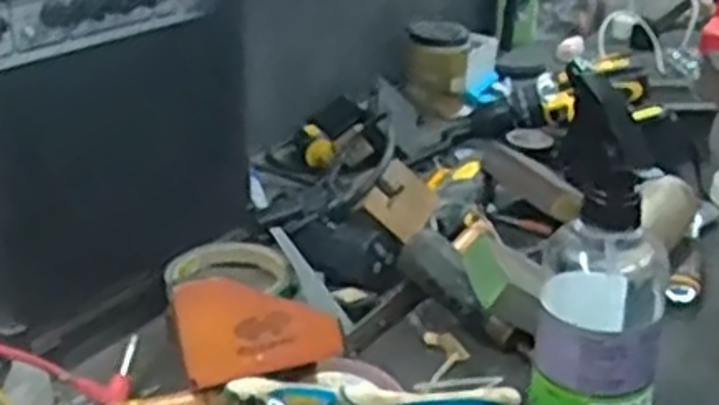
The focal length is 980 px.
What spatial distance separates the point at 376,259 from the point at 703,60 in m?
0.666

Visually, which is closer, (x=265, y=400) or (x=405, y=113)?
(x=265, y=400)

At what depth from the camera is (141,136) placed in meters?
0.710

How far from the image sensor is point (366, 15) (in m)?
1.103

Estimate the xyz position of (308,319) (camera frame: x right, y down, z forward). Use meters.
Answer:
(-0.031, 0.072, 0.613)

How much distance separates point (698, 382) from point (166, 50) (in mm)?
434

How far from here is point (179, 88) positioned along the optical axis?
73.2 cm

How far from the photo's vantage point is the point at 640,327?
0.492 meters

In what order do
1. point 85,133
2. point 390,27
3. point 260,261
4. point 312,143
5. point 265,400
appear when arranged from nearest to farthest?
point 265,400 < point 85,133 < point 260,261 < point 312,143 < point 390,27

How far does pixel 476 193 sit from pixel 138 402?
0.345m

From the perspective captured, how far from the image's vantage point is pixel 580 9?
56.98 inches

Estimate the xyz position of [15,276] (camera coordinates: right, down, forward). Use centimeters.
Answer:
(-20.7, 4.5, 62.0)

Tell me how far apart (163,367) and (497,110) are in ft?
1.691

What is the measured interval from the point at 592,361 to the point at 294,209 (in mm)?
387

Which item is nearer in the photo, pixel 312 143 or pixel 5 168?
pixel 5 168

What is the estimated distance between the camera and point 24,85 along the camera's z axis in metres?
0.604

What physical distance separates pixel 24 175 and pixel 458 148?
0.506 m

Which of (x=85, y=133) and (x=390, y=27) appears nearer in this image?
(x=85, y=133)

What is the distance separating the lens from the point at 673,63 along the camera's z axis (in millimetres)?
1308

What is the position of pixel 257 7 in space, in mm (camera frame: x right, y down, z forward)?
(-96, -186, 953)

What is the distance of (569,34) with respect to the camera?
141.4 cm

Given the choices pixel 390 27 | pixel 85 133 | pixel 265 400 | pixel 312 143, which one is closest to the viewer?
pixel 265 400

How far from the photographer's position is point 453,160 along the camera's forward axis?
100.4 centimetres
